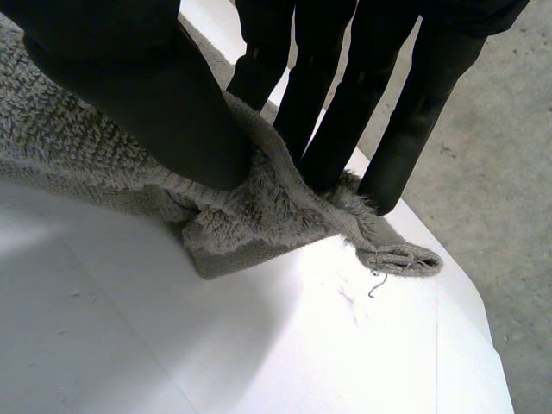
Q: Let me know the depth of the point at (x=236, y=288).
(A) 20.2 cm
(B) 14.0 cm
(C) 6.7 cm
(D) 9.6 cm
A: (A) 20.2 cm
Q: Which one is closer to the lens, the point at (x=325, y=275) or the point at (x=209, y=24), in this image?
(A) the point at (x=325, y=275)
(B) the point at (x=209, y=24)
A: (A) the point at (x=325, y=275)
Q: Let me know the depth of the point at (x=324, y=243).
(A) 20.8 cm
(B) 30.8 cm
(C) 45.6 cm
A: (B) 30.8 cm
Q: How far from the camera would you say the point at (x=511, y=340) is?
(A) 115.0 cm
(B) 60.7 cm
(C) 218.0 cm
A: (B) 60.7 cm
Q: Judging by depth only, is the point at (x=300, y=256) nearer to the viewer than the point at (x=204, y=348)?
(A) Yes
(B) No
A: (B) No
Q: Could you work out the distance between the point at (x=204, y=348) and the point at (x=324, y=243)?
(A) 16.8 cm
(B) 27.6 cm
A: (A) 16.8 cm
